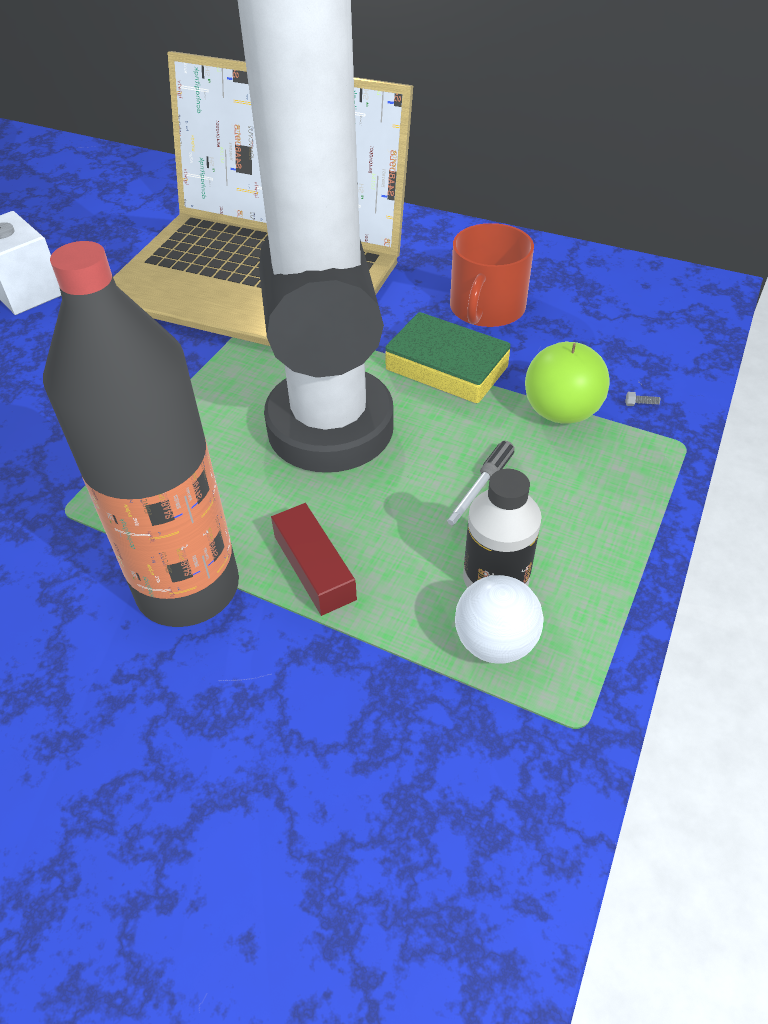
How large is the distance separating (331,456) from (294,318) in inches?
5.86

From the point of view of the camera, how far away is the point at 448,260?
1.018 meters

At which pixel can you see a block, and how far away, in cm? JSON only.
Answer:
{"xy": [314, 559], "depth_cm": 67.3}

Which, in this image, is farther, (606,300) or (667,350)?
(606,300)

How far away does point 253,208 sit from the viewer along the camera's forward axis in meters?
1.035

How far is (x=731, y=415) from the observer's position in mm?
1953

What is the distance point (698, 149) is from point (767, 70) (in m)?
0.109

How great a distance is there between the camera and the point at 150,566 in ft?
1.991

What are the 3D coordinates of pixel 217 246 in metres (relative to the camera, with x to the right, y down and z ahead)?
(-0.206, -0.329, 1.019)

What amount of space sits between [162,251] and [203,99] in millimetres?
184

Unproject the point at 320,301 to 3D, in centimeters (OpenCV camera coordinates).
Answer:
(-5.0, -16.5, 64.4)

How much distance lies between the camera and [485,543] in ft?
2.056

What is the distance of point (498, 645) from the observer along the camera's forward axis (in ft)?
1.964

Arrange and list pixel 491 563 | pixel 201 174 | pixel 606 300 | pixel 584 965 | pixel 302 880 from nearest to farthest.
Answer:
pixel 584 965
pixel 302 880
pixel 491 563
pixel 606 300
pixel 201 174

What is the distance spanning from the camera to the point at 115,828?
0.564m

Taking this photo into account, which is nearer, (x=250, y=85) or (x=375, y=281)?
(x=250, y=85)

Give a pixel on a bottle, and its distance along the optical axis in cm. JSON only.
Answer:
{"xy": [138, 443], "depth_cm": 51.6}

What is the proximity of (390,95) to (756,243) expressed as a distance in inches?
19.81

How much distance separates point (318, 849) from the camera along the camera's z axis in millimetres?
552
